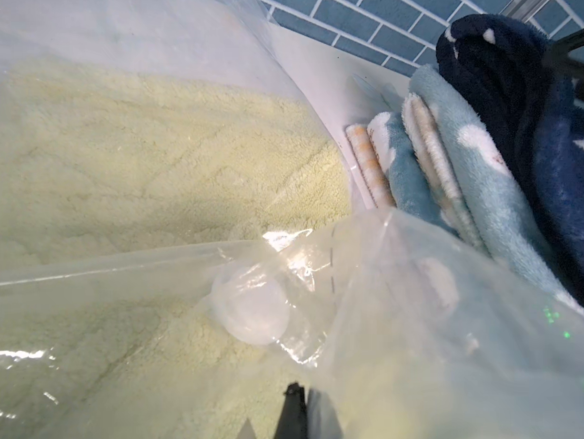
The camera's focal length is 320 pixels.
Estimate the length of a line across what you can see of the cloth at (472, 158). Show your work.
Actual size ≈ 22.0 cm
Edge pixels: (424, 66), (540, 288)
Size in pixels = sqrt((540 - 424)^2 + (288 - 66)^2) = 250 px
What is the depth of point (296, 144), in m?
0.251
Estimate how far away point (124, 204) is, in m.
0.181
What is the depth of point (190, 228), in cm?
19.6
